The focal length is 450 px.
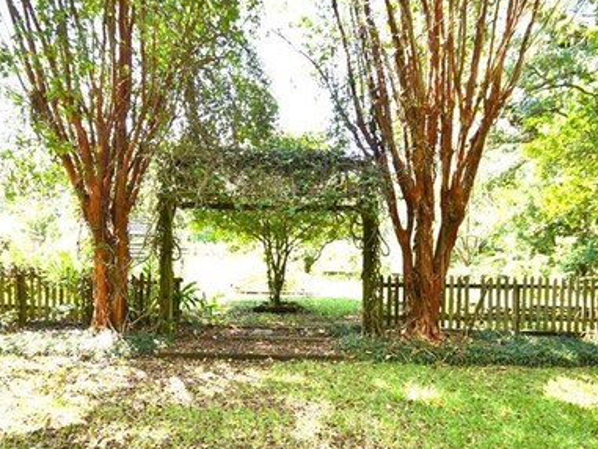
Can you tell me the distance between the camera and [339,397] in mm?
5425

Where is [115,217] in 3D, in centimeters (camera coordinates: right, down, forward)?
(-328, -11, 797)

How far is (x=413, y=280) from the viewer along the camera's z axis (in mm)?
8408

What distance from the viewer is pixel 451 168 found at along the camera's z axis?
8.09 metres

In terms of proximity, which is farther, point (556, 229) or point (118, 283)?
point (556, 229)

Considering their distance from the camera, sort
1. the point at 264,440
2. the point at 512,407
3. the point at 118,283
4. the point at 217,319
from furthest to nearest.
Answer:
the point at 217,319, the point at 118,283, the point at 512,407, the point at 264,440

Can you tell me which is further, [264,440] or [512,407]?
[512,407]

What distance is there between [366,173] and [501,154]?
11.2 meters

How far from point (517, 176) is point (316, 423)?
15309 mm

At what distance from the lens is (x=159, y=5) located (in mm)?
6980

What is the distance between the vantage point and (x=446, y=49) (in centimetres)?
757

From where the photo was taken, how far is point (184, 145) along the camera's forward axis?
28.0 feet

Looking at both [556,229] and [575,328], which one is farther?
[556,229]

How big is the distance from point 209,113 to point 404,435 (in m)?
6.99

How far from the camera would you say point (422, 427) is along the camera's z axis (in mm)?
4534

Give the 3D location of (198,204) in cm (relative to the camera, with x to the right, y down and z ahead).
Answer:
(-198, -37, 884)

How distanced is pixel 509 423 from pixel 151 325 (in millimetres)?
6498

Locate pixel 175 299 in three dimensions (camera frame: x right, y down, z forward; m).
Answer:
(-2.55, 1.55, 9.10)

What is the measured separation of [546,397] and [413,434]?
243 centimetres

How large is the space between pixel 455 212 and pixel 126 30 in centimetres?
634

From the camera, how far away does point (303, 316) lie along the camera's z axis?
39.5 feet

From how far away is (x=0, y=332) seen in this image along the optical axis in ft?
27.7

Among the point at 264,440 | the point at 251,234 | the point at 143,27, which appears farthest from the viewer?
the point at 251,234
